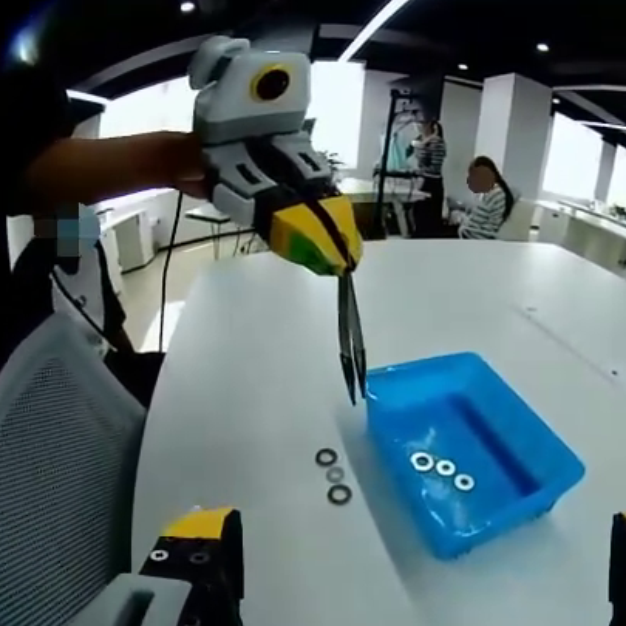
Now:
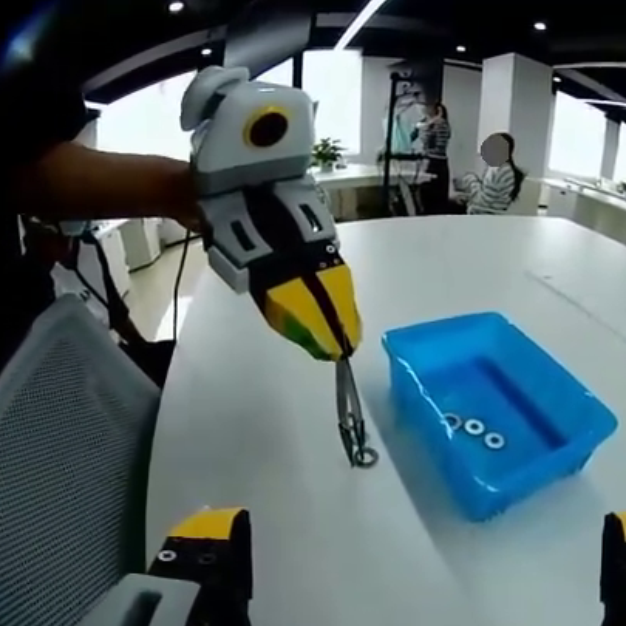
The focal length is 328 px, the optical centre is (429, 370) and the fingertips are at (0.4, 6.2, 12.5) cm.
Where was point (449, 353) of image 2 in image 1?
[425, 392]
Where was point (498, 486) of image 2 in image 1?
[464, 529]
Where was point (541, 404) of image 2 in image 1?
[513, 446]
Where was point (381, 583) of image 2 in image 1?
[351, 613]
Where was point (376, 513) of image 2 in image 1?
[348, 549]
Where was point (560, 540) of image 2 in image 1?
[524, 580]
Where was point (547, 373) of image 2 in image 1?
[520, 417]
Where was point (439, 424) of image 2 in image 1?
[410, 465]
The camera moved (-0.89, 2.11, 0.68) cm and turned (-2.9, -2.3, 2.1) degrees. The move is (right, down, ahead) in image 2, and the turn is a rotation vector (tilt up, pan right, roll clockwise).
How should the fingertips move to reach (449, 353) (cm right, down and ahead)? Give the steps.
In image 1: (425, 392)
Lens distortion: small
With the camera's turn undone = (425, 392) rotated by (2.9, 2.3, -2.1) degrees = (439, 375)
Parallax in y = 375 - 353 = 22 px
Pixels from centre = 375 - 370 = 5 px
Depth = (focal length * move down - pixels from centre * move ahead) / parallax = (328 * 2.11 - 5 * 0.68) / 22 = (692.08 - 3.4) / 22 = 688.68 / 22 = 31.3 cm
Right of the camera = (x - centre x) * depth / focal length = (449 - 429) * 31.3 / 328 = 1.9 cm
Down from the camera = (y - centre y) * depth / focal length = (353 - 370) * 31.3 / 328 = -1.6 cm
Offset = (right, down, depth) - fingertips = (1.9, -1.6, 31.3) - (0.4, 6.2, 12.5) = (1.5, -7.8, 18.8) cm
Would closing now pinch that exact spot? no
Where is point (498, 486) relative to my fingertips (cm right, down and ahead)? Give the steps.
In image 1: (464, 529)
Lens distortion: too large to triangulate
Depth ~ 16.6 cm
Right of the camera ~ 3.7 cm
Down from the camera ~ 6.2 cm
Offset = (right, down, depth) - fingertips = (3.7, 6.2, 16.6) - (0.4, 6.2, 12.5) = (3.3, 0.0, 4.1) cm
Would closing now pinch that exact spot? no
